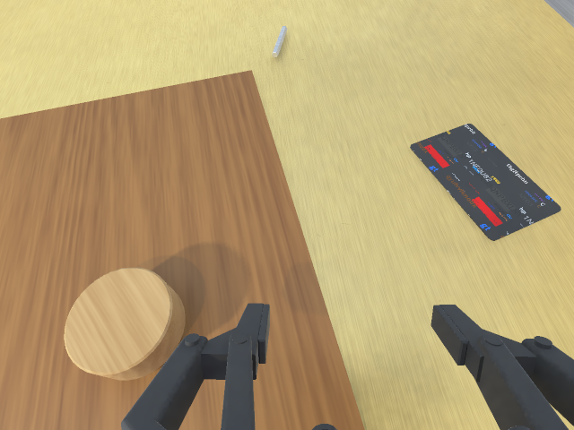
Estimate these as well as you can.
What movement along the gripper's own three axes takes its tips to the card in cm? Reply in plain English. Go 10.4 centimeters right, 3.4 centimeters up and 10.5 centimeters forward.
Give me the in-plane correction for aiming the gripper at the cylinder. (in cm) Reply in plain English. You'd go 10.1 centimeters left and 2.0 centimeters down.
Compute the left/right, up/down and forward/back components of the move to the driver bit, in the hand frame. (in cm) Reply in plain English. 3.6 centimeters left, 14.4 centimeters up and 22.8 centimeters forward to reach the driver bit.
